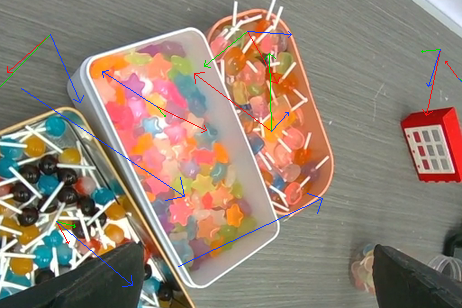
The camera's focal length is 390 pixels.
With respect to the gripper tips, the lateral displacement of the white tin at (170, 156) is 0.08 m left.
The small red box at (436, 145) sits 0.45 m from the gripper's fingertips.
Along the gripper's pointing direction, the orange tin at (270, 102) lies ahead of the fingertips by 0.25 m.
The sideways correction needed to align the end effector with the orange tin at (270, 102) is 0.01 m right.
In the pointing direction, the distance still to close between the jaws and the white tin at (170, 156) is 0.17 m.
